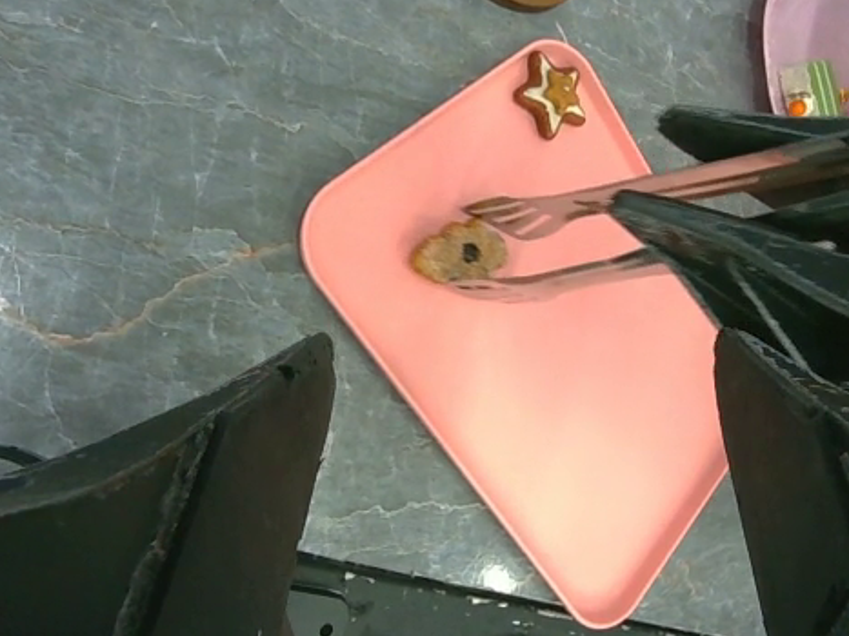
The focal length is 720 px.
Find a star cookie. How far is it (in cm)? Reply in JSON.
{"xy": [549, 97], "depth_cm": 42.0}
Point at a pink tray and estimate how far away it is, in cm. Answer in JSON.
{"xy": [569, 402], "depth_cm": 42.7}
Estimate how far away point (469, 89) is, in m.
0.39
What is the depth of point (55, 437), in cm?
28.1
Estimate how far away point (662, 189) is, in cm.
23.9
